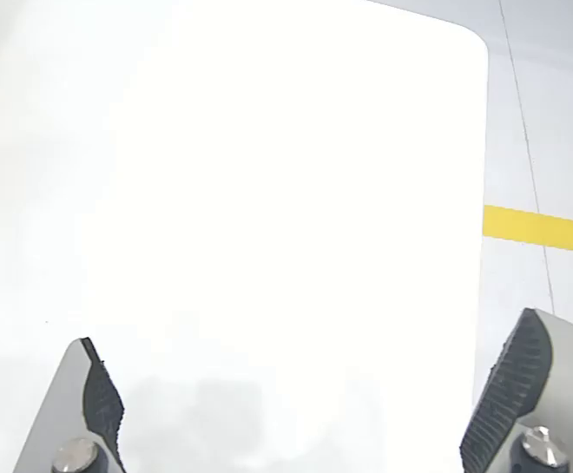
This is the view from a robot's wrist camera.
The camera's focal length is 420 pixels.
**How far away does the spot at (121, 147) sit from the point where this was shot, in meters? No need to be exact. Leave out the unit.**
0.30

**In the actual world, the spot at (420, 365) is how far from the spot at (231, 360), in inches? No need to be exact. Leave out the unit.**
4

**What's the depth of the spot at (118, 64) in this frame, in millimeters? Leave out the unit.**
336

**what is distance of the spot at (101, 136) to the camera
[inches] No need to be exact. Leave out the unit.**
12

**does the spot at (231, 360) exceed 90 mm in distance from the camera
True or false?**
True

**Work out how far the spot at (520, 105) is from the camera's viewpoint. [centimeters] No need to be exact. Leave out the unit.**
129

